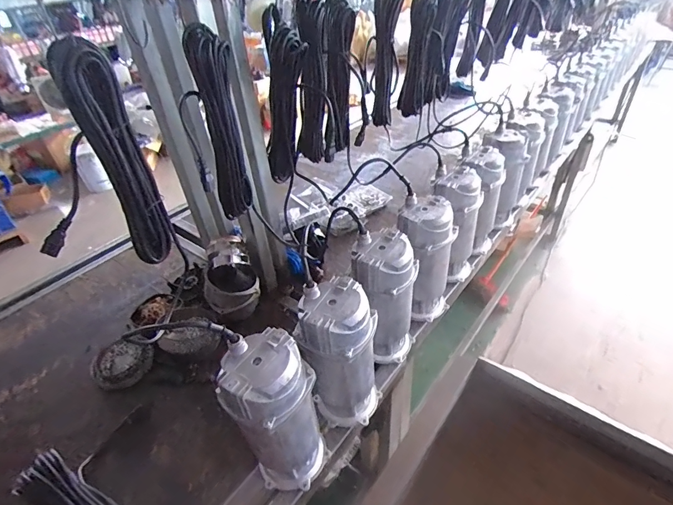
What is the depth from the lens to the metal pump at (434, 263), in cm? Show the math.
Edge pixels: (413, 196), (433, 320)
True size across the view ≈ 30.2 cm
Size in pixels = sqrt((433 - 413)^2 + (320 - 196)^2) = 126 px
Focal length ≈ 380 px
Distance from the camera = focal length * true size / size in pixels = 380 * 30.2 / 126 = 91.1 cm
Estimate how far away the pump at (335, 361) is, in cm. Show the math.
Edge pixels: (333, 276), (335, 426)
True size across the view ≈ 28.2 cm
Size in pixels = sqrt((335 - 333)^2 + (426 - 276)^2) = 150 px
Distance from the camera = focal length * true size / size in pixels = 380 * 28.2 / 150 = 71.4 cm
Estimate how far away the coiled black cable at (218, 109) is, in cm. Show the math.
Edge pixels: (198, 22), (244, 212)
True size across the view ≈ 37.3 cm
Size in pixels = sqrt((244 - 198)^2 + (212 - 22)^2) = 195 px
Distance from the camera = focal length * true size / size in pixels = 380 * 37.3 / 195 = 72.7 cm
